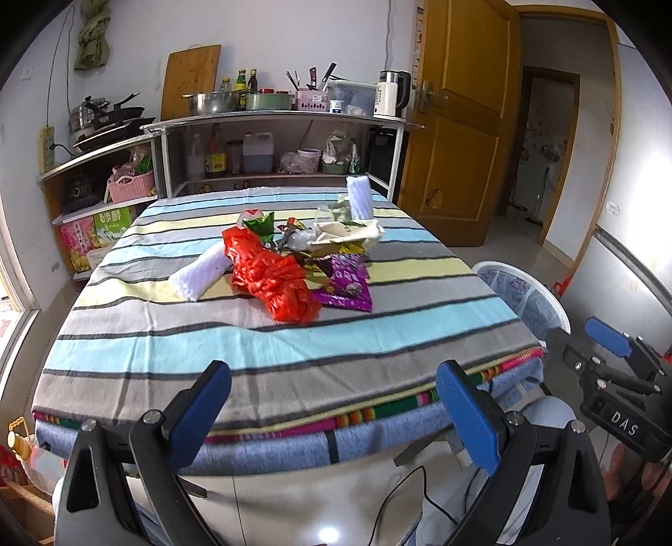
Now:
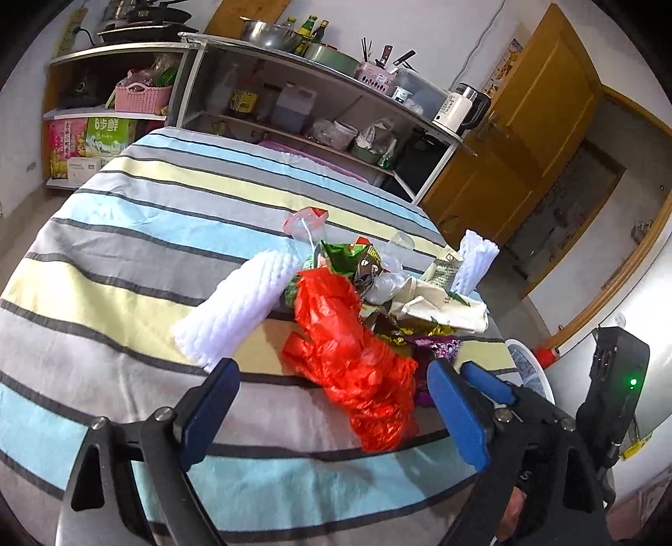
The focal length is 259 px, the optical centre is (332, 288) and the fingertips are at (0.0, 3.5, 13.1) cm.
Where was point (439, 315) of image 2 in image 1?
[339, 238]
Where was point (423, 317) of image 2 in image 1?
[324, 242]
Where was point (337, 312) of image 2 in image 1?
[240, 242]
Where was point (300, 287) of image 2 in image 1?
[224, 241]
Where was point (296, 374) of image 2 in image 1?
[241, 293]
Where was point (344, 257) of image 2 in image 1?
[259, 225]
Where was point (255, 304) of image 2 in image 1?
[211, 260]
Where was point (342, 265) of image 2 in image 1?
[259, 230]
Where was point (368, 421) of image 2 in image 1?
[269, 297]
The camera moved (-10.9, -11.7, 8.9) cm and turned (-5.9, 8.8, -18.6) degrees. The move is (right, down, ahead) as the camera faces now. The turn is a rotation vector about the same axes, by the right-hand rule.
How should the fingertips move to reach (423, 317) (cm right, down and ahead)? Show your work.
Same point in image 1: (324, 242)
Lens distortion: small
Corrected for the turn = (324, 242) rotated by (5.9, -8.8, 18.6) degrees = (304, 207)
Shift in x = 304 - 423 = -119 px
Pixels from centre = 304 - 332 = -28 px
Depth = (focal length * move right - pixels from centre * move ahead) / shift = (259 * (-10.9) - (-28) * 8.9) / (-119) = (-2823.1 - (-249.2)) / (-119) = -2573.9 / (-119) = 21.6 cm
Right of the camera ~ 8.1 cm
Down from the camera ~ 2.5 cm
Offset = (right, down, depth) - fingertips = (8.1, 2.5, 21.6) - (0.0, 3.5, 13.1) = (8.1, -1.0, 8.5) cm
If I closed now, would that point be between the fingertips? no
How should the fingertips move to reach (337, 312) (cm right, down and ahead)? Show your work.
Same point in image 1: (240, 242)
Lens distortion: small
Corrected for the turn = (240, 242) rotated by (5.9, -8.8, 18.6) degrees = (216, 173)
Shift in y = 173 - 312 = -139 px
Pixels from centre = 173 - 288 = -115 px
Depth = (focal length * move down - pixels from centre * move ahead) / shift = (259 * (-11.7) - (-115) * 8.9) / (-139) = (-3030.3 - (-1023.5)) / (-139) = -2006.8 / (-139) = 14.4 cm
Right of the camera = (x - centre x) * depth / focal length = (337 - 332) * 14.4 / 259 = 0.3 cm
Down from the camera = (y - centre y) * depth / focal length = (312 - 288) * 14.4 / 259 = 1.3 cm
Offset = (right, down, depth) - fingertips = (0.3, 1.3, 14.4) - (0.0, 3.5, 13.1) = (0.3, -2.2, 1.3) cm
If I closed now, would that point be between the fingertips? no
